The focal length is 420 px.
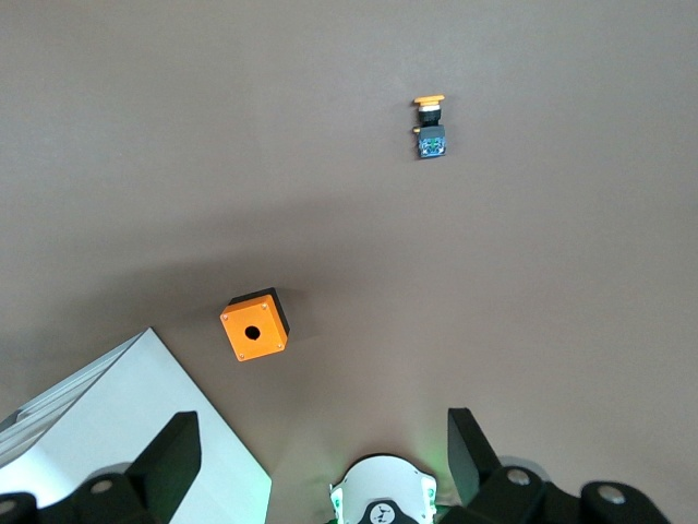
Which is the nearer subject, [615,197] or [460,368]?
[615,197]

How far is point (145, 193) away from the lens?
59.9 cm

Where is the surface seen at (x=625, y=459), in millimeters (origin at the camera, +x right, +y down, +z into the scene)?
(484, 345, 739)

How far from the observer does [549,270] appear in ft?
2.083

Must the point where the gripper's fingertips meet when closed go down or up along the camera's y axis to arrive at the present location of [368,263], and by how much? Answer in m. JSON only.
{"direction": "up", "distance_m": 0.060}

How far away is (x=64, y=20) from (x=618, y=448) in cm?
106.6

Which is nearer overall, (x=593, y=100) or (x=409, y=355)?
(x=593, y=100)

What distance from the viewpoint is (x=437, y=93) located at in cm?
56.0

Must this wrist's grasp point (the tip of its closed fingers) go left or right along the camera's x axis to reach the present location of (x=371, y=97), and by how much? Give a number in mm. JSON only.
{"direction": "right", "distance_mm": 37}

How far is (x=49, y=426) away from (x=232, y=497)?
0.298 metres

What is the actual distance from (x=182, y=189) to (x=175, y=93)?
12.8cm

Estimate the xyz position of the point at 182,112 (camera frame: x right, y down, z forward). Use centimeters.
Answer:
(-22.8, -20.4, 56.7)

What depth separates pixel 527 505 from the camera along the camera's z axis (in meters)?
0.094

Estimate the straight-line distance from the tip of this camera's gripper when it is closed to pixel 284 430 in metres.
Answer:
0.612

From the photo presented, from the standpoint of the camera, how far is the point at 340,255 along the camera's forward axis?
2.059 feet

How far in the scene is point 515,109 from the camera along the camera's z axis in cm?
56.6

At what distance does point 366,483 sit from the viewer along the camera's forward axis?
27.52 inches

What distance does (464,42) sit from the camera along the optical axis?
0.541 m

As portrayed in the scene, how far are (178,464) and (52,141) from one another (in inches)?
24.28

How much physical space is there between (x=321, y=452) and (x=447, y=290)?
363mm

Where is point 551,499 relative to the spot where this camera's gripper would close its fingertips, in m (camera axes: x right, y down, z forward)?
(0.059, -0.003, -0.063)

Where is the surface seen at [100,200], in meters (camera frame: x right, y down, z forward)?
(-0.360, -0.091, 0.602)

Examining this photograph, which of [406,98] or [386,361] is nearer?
[406,98]

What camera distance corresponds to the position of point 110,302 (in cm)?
64.9

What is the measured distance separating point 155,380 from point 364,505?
14.84 inches
